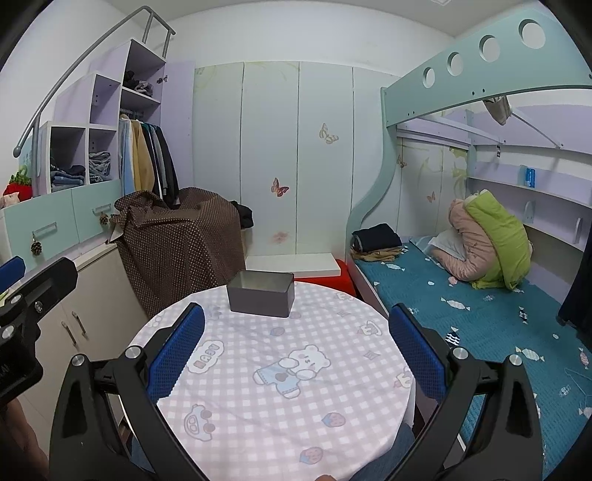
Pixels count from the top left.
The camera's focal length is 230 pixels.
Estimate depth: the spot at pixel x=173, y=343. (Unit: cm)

~7.7 cm

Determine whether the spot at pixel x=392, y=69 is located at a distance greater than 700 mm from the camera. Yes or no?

yes

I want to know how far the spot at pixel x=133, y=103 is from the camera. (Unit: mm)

~1015 mm

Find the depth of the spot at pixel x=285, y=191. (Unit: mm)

~1574 mm

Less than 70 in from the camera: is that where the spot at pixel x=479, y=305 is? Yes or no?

yes

